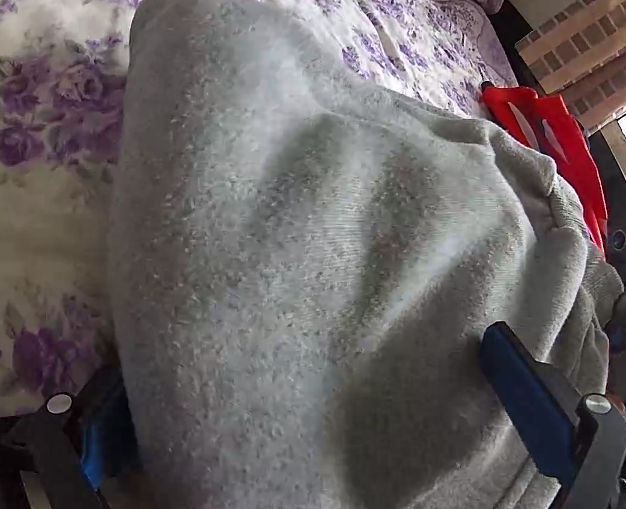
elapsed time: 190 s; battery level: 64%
1. I'd like the distance from the camera to the surface at (229, 276). [millimetres]
~81 millimetres.
2. Let me know the depth of the surface at (624, 267). [millimetres]
~229 millimetres.
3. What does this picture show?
A grey, fuzzy piece of fabric lies between two blue-padded gripper fingers, over a white cloth with a purple floral pattern, with a red item off to the upper right.
4. Need depth of the surface at (145, 228) from the camera. [millimetres]
~79 millimetres.
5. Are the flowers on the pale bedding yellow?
No, the flowers are purple.
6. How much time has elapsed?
190 seconds have elapsed.
7. Give me the range from the camera to the grey fleece pants near (309, 250). [millimetres]
~95 millimetres.
